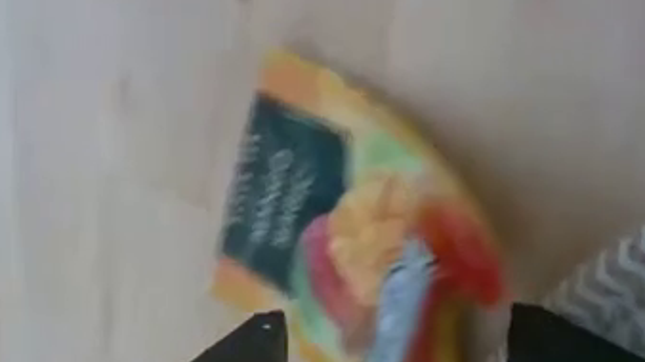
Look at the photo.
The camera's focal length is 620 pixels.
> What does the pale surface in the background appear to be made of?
Light-coloured wood
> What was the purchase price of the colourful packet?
The photo cannot show that.
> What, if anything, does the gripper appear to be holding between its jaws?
It does not appear to be holding anything.
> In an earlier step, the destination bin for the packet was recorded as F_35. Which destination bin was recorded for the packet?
F_35
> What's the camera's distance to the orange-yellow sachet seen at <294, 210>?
I'd estimate 0.134 meters.
